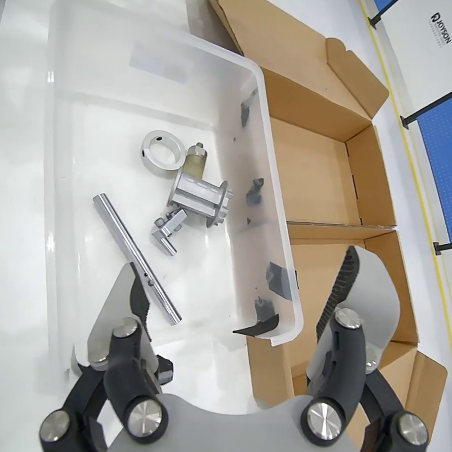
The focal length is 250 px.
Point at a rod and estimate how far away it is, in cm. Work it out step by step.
Location: (119, 231)
Opposite edges: (96, 195), (176, 324)
Apparent span = √((176 − 96)² + (324 − 195)²) = 152 px
Physical span ≈ 14.8 cm
Depth = focal length × physical span / apparent span = 250 × 14.8 / 152 = 24.3 cm
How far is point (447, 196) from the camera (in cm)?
238.6
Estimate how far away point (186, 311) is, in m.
0.275
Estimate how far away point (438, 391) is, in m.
0.409
